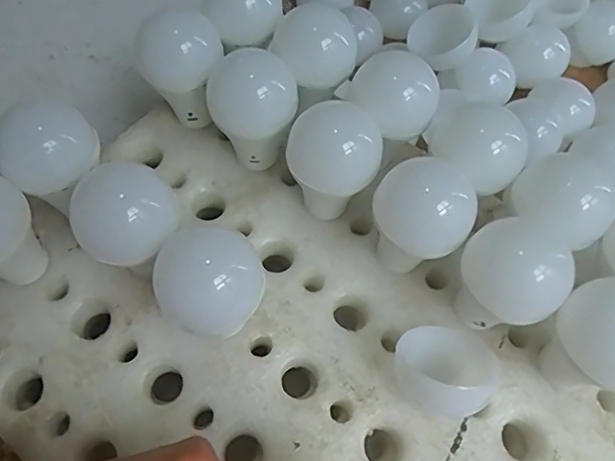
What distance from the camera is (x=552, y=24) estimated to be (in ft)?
1.908

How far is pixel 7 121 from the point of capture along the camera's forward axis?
0.345 m

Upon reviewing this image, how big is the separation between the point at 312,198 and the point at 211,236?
0.414 ft

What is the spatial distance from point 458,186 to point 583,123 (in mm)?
251

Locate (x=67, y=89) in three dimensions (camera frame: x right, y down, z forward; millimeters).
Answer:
(-254, -149, 572)

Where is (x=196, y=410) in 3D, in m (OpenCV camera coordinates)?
(-0.074, 0.120, 0.364)

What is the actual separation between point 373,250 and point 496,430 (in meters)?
0.150

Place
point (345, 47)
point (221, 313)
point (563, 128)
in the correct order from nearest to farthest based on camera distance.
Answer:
point (221, 313) → point (345, 47) → point (563, 128)

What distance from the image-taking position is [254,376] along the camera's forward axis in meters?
0.371

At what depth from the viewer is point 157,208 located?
34.5cm

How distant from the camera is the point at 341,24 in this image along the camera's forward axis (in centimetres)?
41.8

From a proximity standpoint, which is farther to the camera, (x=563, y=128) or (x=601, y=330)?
(x=563, y=128)

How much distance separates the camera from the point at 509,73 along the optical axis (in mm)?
556

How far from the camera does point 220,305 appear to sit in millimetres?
318

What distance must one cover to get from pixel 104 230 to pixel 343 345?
0.179m

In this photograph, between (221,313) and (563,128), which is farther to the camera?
(563,128)

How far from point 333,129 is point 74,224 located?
177 millimetres

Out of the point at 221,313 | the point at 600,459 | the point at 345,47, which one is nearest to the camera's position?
the point at 221,313

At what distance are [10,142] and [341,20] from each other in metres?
0.251

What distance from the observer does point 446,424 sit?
1.222 ft

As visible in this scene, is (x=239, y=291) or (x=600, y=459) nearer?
(x=239, y=291)

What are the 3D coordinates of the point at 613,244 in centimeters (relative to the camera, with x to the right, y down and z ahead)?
(20.2, 0.9, 36.7)

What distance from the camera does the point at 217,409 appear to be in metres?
0.364
